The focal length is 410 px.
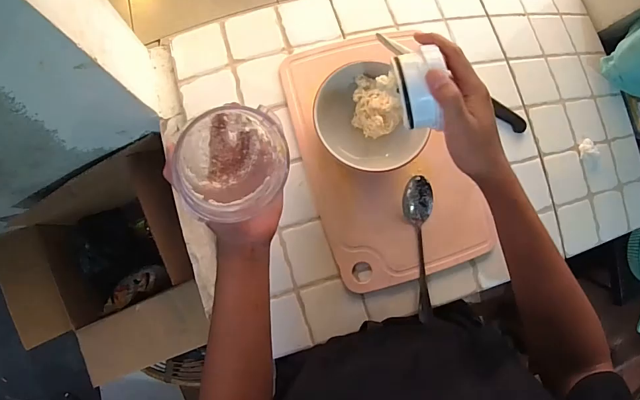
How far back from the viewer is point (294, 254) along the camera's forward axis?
0.539 meters

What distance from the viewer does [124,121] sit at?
1.816 ft

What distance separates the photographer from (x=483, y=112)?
35.9cm

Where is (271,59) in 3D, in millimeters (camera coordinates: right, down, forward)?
(-70, -206, 564)

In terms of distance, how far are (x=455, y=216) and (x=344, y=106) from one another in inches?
8.37

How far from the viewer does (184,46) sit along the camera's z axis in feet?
1.855

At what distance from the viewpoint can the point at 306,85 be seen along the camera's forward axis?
55.3 cm

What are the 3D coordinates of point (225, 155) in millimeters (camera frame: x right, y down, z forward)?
(-97, -47, 414)

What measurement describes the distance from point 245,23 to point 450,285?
49.1 cm

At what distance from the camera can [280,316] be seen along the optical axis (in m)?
0.534

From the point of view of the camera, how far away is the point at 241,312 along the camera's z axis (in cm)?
39.3

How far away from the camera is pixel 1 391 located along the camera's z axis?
51.02 inches

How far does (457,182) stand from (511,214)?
18.4cm

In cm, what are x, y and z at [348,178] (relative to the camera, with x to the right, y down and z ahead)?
(3.8, -2.9, 54.7)

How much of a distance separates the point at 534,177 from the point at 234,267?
462 millimetres

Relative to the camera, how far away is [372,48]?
55.8 cm
